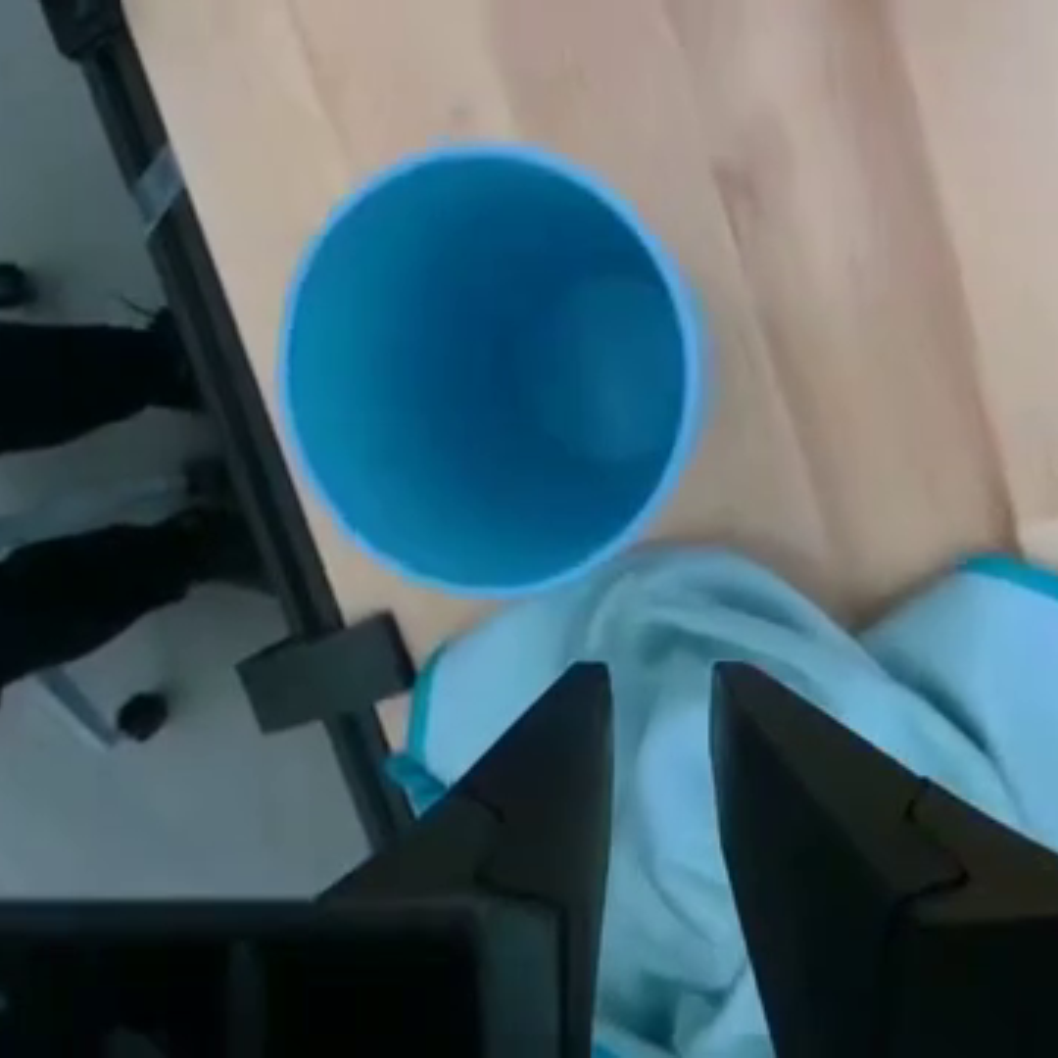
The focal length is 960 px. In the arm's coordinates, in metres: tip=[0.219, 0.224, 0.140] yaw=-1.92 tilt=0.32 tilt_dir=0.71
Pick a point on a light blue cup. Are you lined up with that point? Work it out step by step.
Light blue cup: at (489, 354)
Spot straight below the gripper: (787, 490)
Gap right in the image ≈ -0.075 m
Gap up in the image ≈ 0.036 m
Image right, in the arm's axes = (cos(yaw), sin(yaw)) = (cos(-1.92), sin(-1.92)) = (-0.342, -0.940)
Image up, in the arm's axes = (-sin(yaw), cos(yaw)) = (0.940, -0.342)
Move = gap right × image right + gap up × image up = -0.075 × (-0.342, -0.940) + 0.036 × (0.940, -0.342) = (0.059, 0.058) m
Goal = tip + move = (0.219, 0.224) + (0.059, 0.058) = (0.278, 0.282) m
Length of the move = √(0.059² + 0.058²) = 0.083 m
Lined up (within 0.02 m)? 0.083 ≥ 0.02, so no
